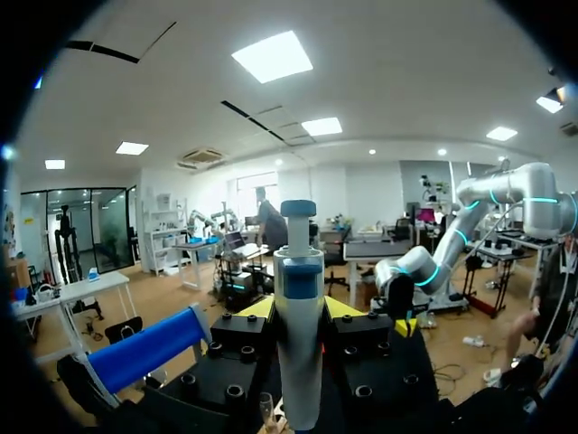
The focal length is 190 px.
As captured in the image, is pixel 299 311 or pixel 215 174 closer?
pixel 299 311

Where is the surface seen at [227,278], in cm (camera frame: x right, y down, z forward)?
(-104.6, 76.9, 260.8)

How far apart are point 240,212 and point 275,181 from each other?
1594mm

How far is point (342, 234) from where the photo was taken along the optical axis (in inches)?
147.15

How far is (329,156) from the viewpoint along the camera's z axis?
15.053 ft

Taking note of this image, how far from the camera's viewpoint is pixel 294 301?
0.087 meters

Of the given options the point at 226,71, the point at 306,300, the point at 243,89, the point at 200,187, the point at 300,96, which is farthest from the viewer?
the point at 200,187

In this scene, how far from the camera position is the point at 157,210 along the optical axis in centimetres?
373.2

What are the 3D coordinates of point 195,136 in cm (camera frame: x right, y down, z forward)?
(-175.6, -154.0, 267.0)

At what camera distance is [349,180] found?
5105 mm

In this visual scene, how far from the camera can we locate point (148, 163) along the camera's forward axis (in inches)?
128.27

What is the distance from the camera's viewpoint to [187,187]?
4.679m

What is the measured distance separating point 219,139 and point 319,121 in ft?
5.941

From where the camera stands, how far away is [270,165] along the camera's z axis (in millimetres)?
5048

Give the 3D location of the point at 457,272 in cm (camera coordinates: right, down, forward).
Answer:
(298.3, 86.7, 261.3)

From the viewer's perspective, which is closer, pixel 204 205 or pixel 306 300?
pixel 306 300

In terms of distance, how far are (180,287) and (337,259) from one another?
2711 mm

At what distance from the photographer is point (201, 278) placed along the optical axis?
3381 millimetres

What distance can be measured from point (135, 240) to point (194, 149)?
3.352m

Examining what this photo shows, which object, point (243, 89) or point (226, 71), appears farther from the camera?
point (243, 89)

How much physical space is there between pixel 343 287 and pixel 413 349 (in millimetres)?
2390

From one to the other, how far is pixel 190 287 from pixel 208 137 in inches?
104.55

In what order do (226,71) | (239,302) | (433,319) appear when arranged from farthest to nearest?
1. (239,302)
2. (433,319)
3. (226,71)
